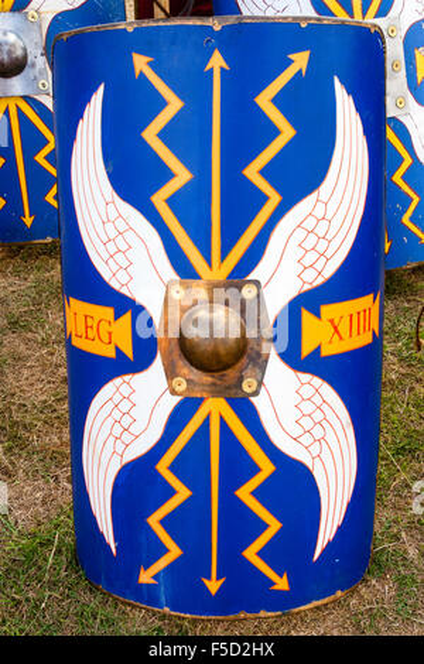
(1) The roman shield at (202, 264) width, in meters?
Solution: Just about 0.550 meters.
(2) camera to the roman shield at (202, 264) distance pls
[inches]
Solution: Somewhere near 78.0 inches.
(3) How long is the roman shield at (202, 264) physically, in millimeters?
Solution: close to 1040 millimeters
